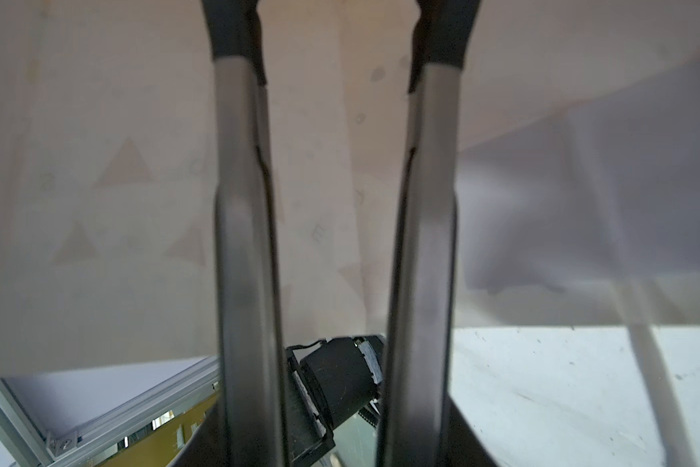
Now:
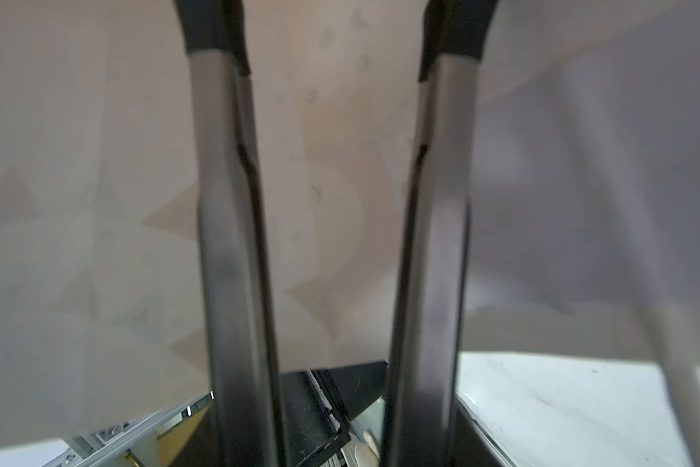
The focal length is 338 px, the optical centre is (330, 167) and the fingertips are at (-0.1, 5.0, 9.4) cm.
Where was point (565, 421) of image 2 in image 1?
[542, 414]
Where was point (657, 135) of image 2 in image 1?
[635, 162]
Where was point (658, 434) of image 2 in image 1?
[622, 413]
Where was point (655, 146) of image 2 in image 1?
[634, 169]
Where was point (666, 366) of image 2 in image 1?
[634, 337]
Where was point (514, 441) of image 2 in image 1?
[495, 442]
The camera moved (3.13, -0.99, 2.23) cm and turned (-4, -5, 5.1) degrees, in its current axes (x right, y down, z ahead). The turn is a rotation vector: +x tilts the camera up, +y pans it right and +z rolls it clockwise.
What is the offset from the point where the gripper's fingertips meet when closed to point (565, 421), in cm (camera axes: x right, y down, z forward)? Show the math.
Match in image 1: (542, 414)
Lens distortion: small
Without the rotation = (542, 414) rotated by (4, 5, -5.1) degrees = (595, 372)
Disparity in y = 372 - 421 = -49 px
Pixels from centre = 372 - 167 = 205 px
Depth = (focal length · move down - pixels from centre · move ahead) / disparity = (338 · (-0.99) - 205 · 2.23) / (-49) = (-334.62 - 457.15) / (-49) = -791.77 / (-49) = 16.2 cm
Right of the camera ≈ 11.3 cm
Down from the camera ≈ 11.4 cm
From the fingertips = (right, down, depth) - fingertips = (11.3, 11.4, 16.2) - (-0.1, 5.0, 9.4) = (11.4, 6.4, 6.8) cm
Would the fingertips close on that exact spot? no
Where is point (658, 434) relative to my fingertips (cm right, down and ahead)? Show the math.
Match in image 1: (622, 413)
Lens distortion: small
Without the rotation = (622, 413) rotated by (4, 5, -5.1) degrees = (683, 369)
Disparity in y = 369 - 434 = -65 px
Pixels from centre = 369 - 167 = 202 px
Depth = (focal length · move down - pixels from centre · move ahead) / disparity = (338 · (-0.99) - 202 · 2.23) / (-65) = (-334.62 - 450.46) / (-65) = -785.08 / (-65) = 12.1 cm
Right of the camera ≈ 11.8 cm
Down from the camera ≈ 9.0 cm
From the fingertips = (right, down, depth) - fingertips = (11.8, 9.0, 12.1) - (-0.1, 5.0, 9.4) = (11.9, 4.0, 2.7) cm
Would the fingertips close on that exact spot? no
